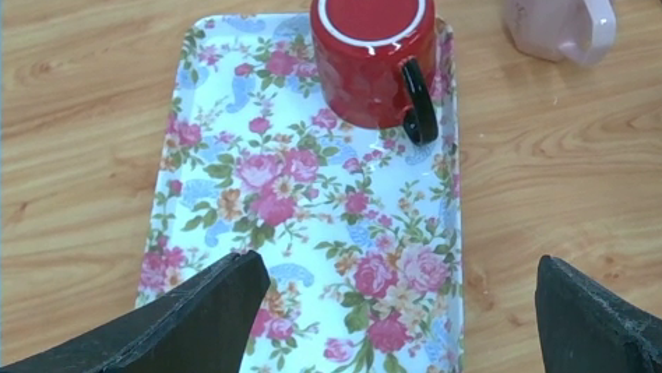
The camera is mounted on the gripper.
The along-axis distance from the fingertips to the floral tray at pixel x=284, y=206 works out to 19 cm.
